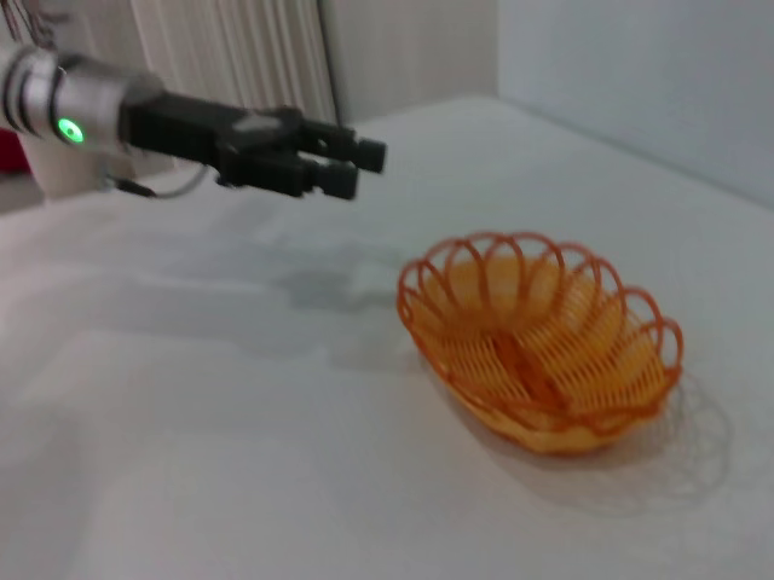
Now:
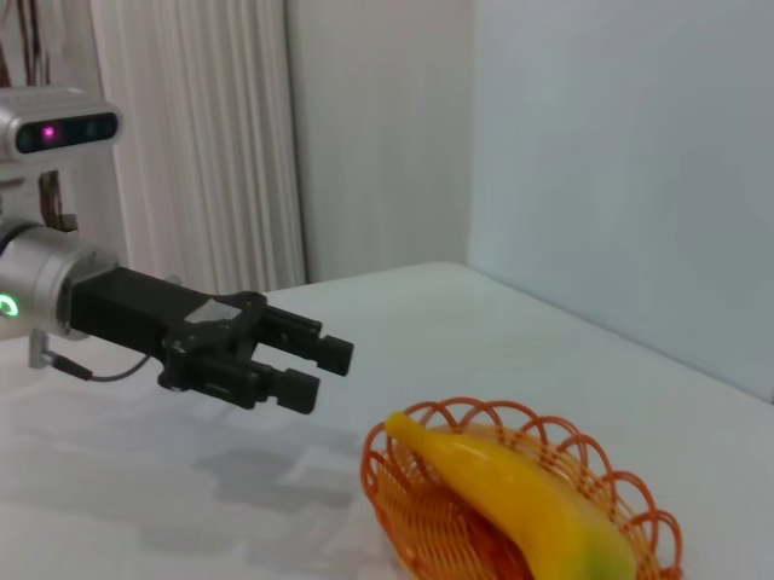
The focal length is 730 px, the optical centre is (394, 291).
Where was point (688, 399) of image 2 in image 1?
[705, 214]
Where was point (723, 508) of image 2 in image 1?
[729, 313]
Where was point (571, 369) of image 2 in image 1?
[593, 192]
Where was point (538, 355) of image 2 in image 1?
[562, 182]
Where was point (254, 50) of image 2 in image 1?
out of view
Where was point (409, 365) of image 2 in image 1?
[437, 200]
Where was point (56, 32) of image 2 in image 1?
out of view
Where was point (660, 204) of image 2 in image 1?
[684, 17]
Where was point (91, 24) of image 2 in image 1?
out of view
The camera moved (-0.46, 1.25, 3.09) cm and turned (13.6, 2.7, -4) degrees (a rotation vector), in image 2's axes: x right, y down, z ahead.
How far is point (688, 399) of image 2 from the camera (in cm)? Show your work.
Same point in image 1: (705, 214)
Lens distortion: small
Corrected for the turn = (705, 214) rotated by (-13.6, -2.7, 4) degrees = (665, 408)
Disparity in x = 665 - 688 = -23 px
Pixels from centre = 665 - 394 = 271 px
Depth = (focal length * move right - pixels from centre * move ahead) / disparity = (730 * (-0.46) - 271 * 3.09) / (-23) = (-335.8 - 837.39) / (-23) = -1173.19 / (-23) = 51.0 cm
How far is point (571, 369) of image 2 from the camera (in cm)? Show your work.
Same point in image 1: (593, 192)
Lens distortion: small
Corrected for the turn = (593, 192) rotated by (-13.6, -2.7, 4) degrees = (556, 379)
Disparity in x = 556 - 571 = -15 px
Pixels from centre = 556 - 394 = 162 px
Depth = (focal length * move right - pixels from centre * move ahead) / disparity = (730 * (-0.46) - 162 * 3.09) / (-15) = (-335.8 - 500.58) / (-15) = -836.38 / (-15) = 55.8 cm
